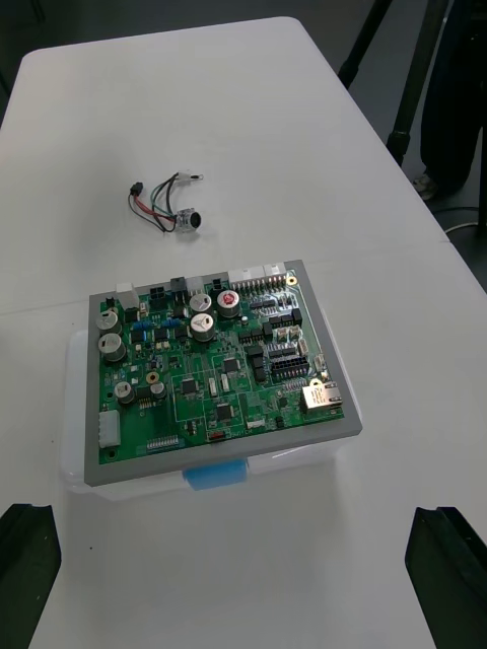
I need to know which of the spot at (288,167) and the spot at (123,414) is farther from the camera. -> spot at (288,167)
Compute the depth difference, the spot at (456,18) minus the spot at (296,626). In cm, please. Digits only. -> 54.3
